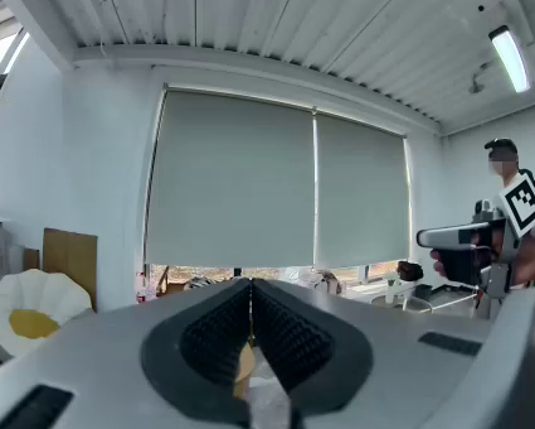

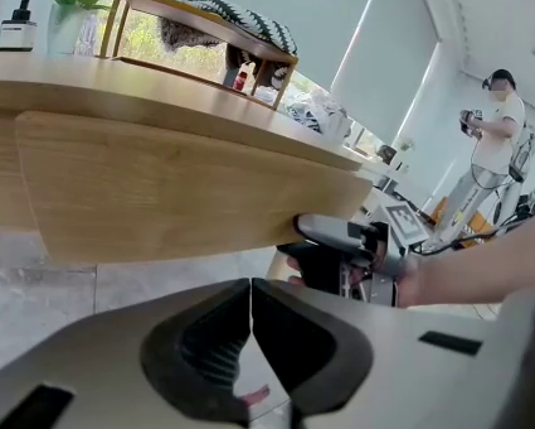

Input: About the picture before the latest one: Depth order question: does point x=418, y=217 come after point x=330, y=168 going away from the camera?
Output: yes
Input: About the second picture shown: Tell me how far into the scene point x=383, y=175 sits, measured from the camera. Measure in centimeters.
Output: 233 cm
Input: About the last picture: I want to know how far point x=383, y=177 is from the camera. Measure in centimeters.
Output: 238 cm
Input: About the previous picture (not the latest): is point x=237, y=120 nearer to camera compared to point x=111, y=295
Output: no
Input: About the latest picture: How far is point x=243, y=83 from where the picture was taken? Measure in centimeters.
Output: 91 cm
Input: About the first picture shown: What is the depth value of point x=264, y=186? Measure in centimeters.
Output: 189 cm
